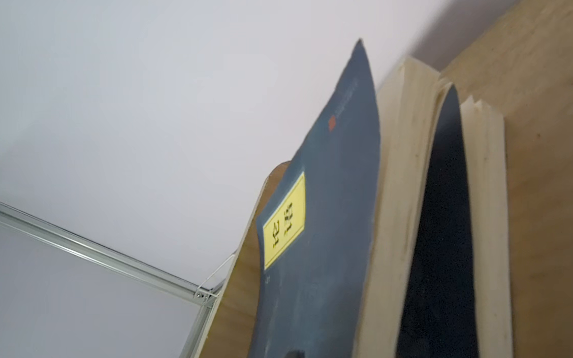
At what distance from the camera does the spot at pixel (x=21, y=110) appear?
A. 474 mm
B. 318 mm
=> A
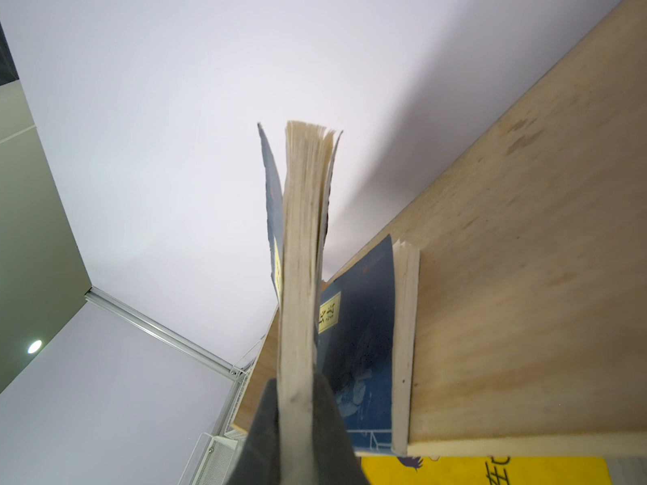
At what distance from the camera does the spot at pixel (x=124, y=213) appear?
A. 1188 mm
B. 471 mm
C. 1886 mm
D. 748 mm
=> B
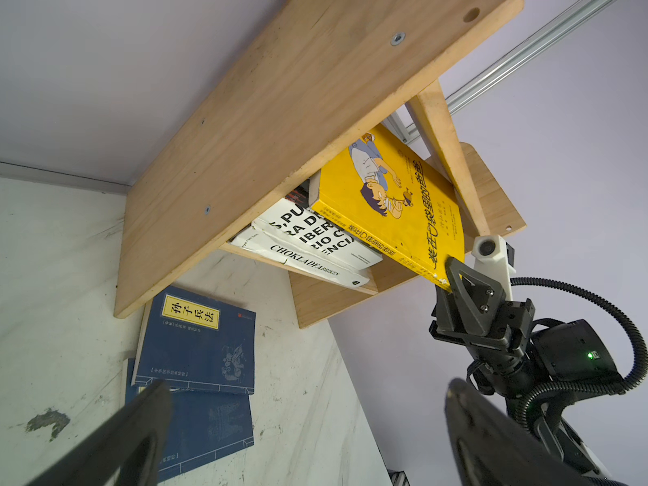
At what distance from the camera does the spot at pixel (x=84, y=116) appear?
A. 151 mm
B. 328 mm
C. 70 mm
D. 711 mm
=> B
